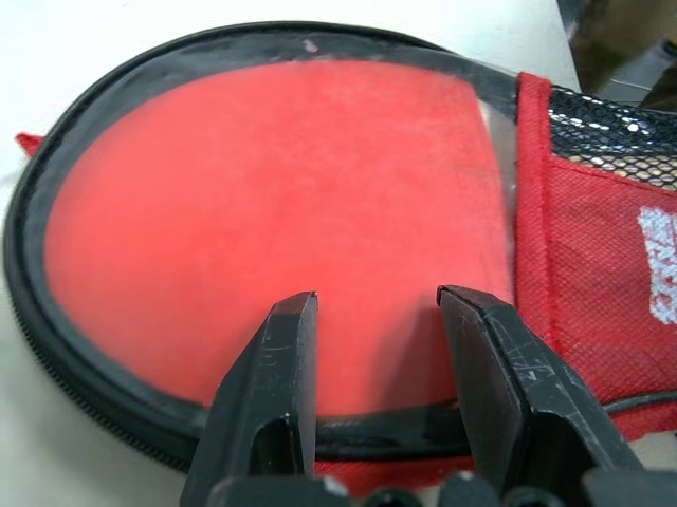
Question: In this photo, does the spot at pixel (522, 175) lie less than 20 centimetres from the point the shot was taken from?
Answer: yes

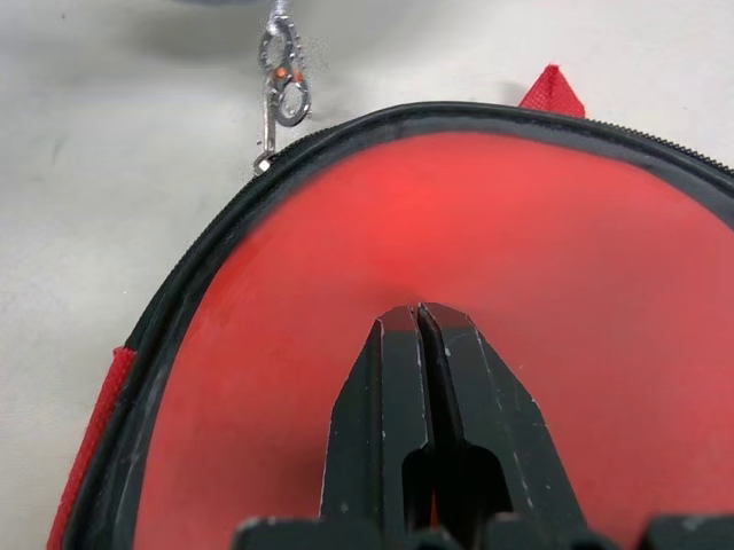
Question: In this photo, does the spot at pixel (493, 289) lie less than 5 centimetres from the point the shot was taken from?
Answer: no

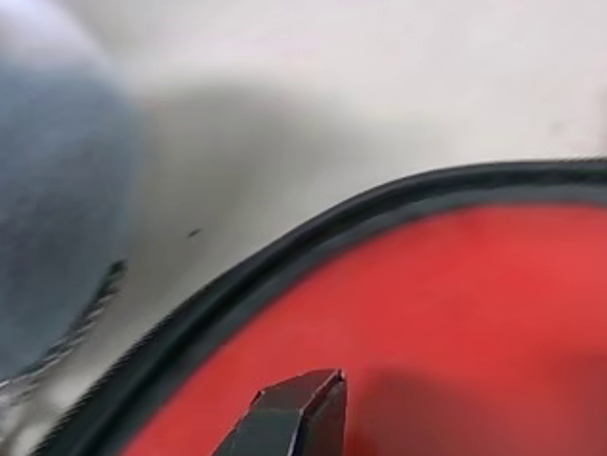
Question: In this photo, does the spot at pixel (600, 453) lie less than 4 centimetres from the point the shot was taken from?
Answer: no

